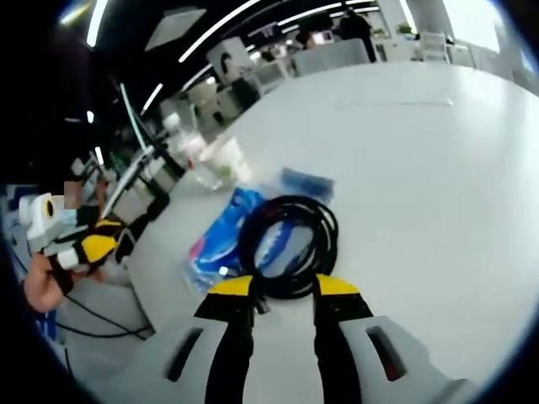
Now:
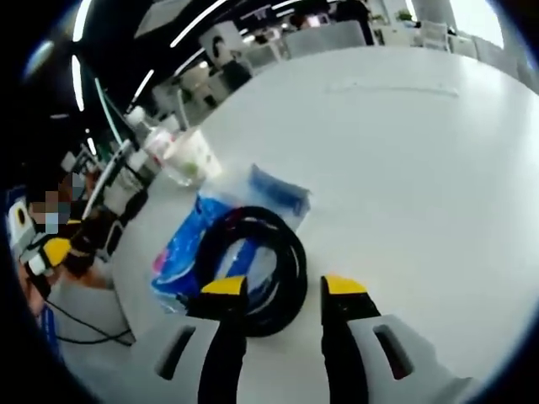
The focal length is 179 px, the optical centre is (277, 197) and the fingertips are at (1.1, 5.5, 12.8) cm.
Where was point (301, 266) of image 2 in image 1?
[333, 240]
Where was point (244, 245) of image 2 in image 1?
[282, 226]
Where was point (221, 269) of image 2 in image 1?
[261, 248]
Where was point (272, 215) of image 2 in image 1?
[309, 200]
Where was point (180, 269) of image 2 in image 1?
[223, 249]
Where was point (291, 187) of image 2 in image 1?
[320, 179]
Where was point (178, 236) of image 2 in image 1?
[217, 225]
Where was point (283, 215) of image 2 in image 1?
[317, 199]
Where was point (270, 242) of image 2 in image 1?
[307, 221]
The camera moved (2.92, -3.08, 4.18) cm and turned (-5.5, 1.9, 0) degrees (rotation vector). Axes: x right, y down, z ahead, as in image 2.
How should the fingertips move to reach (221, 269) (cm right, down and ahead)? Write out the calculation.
In image 1: (261, 248)
Lens distortion: too large to triangulate
Estimated depth ≈ 14.5 cm
Right of the camera ≈ -5.0 cm
Down from the camera ≈ 6.4 cm
Offset = (right, down, depth) − fingertips = (-5.0, 6.4, 14.5) − (1.1, 5.5, 12.8) = (-6.1, 0.9, 1.7) cm
Between the fingers? no
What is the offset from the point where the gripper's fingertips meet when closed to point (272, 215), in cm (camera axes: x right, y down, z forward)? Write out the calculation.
In image 1: (309, 200)
Lens distortion: small
With the camera's turn undone = (309, 200) rotated by (5.5, -1.9, 0) degrees = (303, 183)
Parallax in y = 183 − 215 = -32 px
Pixels from centre = 183 − 197 = -14 px
Depth = (focal length × move down − pixels from centre × move ahead) ÷ parallax = (179 × (-3.08) − (-14) × 4.18) ÷ (-32) = (-551.32 − (-58.52)) ÷ (-32) = -492.8 ÷ (-32) = 15.4 cm
Right of the camera = (x − centre x) × depth ÷ focal length = (272 − 277) × 15.4 ÷ 179 = -0.4 cm
Down from the camera = (y − centre y) × depth ÷ focal length = (215 − 197) × 15.4 ÷ 179 = 1.5 cm
Offset = (right, down, depth) − fingertips = (-0.4, 1.5, 15.4) − (1.1, 5.5, 12.8) = (-1.5, -4.0, 2.6) cm
Between the fingers? no
